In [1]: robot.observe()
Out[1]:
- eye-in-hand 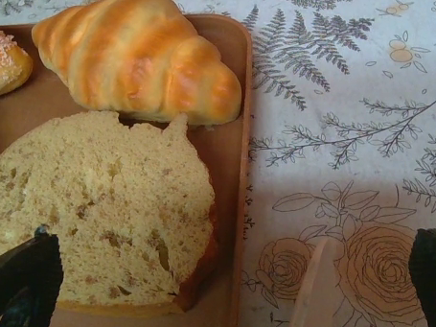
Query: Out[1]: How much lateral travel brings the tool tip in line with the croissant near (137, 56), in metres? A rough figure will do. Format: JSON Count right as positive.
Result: {"right_m": -0.05}
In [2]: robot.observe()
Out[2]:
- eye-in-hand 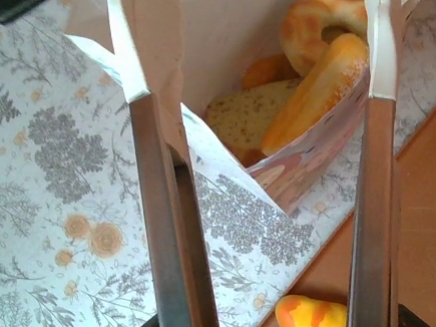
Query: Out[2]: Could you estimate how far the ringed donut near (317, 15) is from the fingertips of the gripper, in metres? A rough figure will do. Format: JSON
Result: {"value_m": 0.32}
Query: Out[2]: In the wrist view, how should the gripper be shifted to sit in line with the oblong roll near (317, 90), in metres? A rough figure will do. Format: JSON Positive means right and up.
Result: {"right_m": 0.03, "up_m": 0.01}
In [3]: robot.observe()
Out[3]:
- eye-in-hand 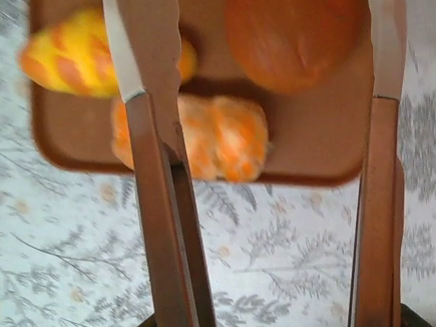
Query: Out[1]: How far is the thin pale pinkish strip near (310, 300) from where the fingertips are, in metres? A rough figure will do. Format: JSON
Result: {"value_m": 0.07}
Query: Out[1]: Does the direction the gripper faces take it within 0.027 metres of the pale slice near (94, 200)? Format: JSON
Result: {"value": false}
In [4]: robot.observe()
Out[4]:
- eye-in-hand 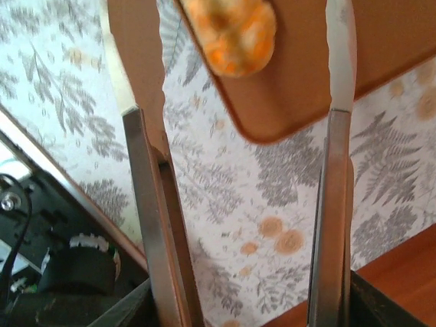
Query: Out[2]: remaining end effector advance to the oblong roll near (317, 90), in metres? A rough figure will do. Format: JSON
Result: {"value_m": 0.21}
